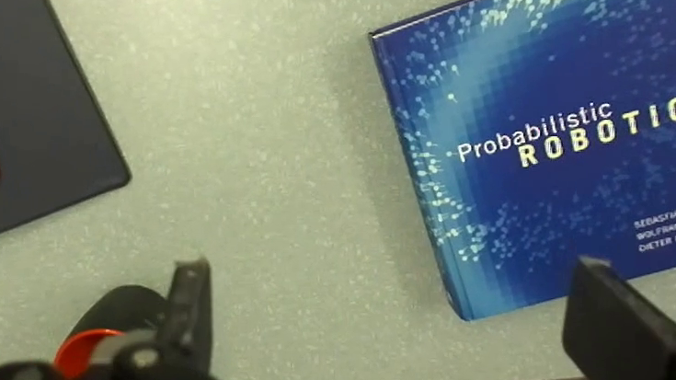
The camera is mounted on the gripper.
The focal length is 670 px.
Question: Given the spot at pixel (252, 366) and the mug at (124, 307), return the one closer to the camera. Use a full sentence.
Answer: Between the mug at (124, 307) and the spot at pixel (252, 366), the nearer to the camera turns out to be the mug at (124, 307).

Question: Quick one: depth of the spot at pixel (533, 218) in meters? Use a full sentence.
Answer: Seen from the camera, the spot at pixel (533, 218) lies at a depth of 0.505 meters.

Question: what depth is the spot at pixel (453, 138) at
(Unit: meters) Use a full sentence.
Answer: The scene depth at the spot at pixel (453, 138) is 0.484 meters.

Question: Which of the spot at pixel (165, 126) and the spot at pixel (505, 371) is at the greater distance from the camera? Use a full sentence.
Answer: Comparing how far the spot at pixel (165, 126) and the spot at pixel (505, 371) are from the camera, the farther is the spot at pixel (505, 371).

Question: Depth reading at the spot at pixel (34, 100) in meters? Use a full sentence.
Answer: The spot at pixel (34, 100) sits 0.491 meters from the camera.

